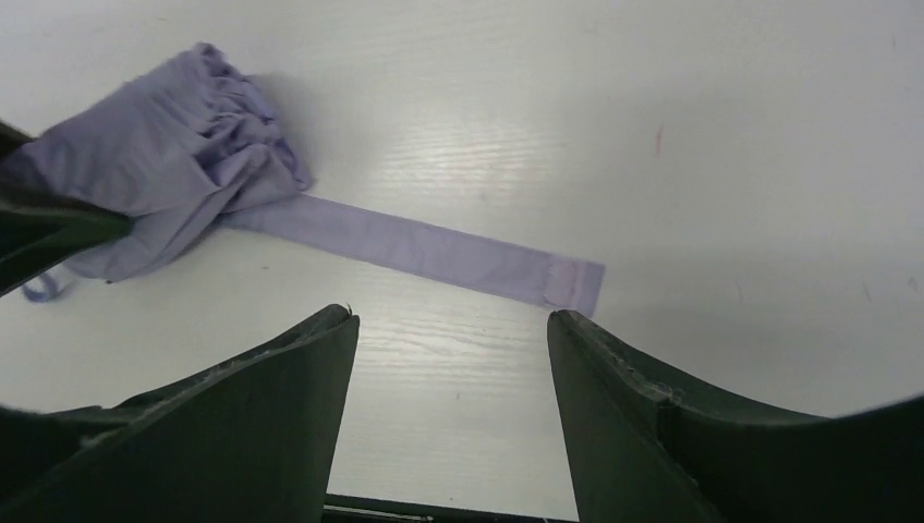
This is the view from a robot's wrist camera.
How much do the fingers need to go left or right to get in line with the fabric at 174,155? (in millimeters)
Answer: left by 135 millimeters
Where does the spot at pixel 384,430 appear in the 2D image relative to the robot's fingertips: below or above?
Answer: below
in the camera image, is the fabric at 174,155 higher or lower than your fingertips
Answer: higher
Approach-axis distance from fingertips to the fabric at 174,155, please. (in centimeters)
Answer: 10.1 centimeters
